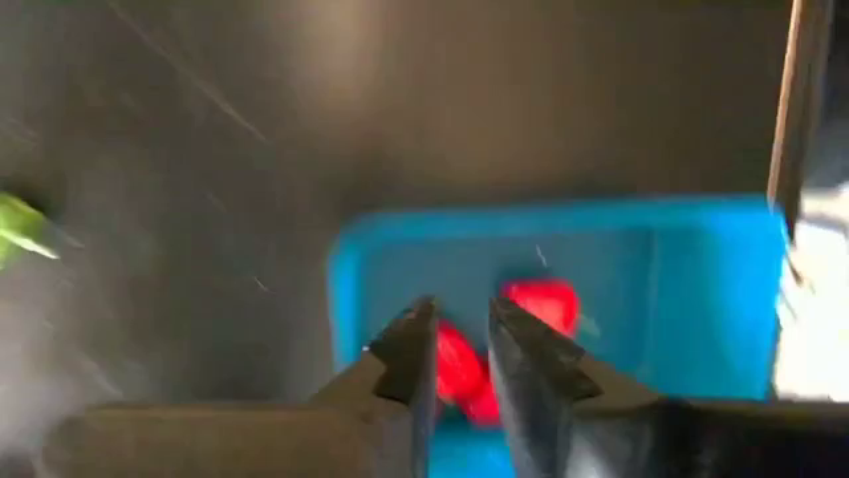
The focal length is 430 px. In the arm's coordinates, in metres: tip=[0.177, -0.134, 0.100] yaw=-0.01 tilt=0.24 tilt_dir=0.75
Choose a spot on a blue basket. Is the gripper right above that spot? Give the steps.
Blue basket: pixel (667, 263)
Where the gripper would land: (409, 240)
Gap right in the image ≈ 0.140 m
Gap up in the image ≈ -0.015 m
Image right, in the arm's axes = (cos(yaw), sin(yaw)) = (cos(-0.01), sin(-0.01)) = (1.000, -0.010)
Image up, in the arm's axes = (-sin(yaw), cos(yaw)) = (0.010, 1.000)
Move = gap right × image right + gap up × image up = 0.140 × (1.000, -0.010) + (-0.015) × (0.010, 1.000) = (0.140, -0.016) m
Target = tip + move = (0.177, -0.134) + (0.140, -0.016) = (0.317, -0.150) m
Length of the move = √(0.140² + (-0.016)²) = 0.141 m
Lined up (within 0.02 m)? 0.141 ≥ 0.02, so no
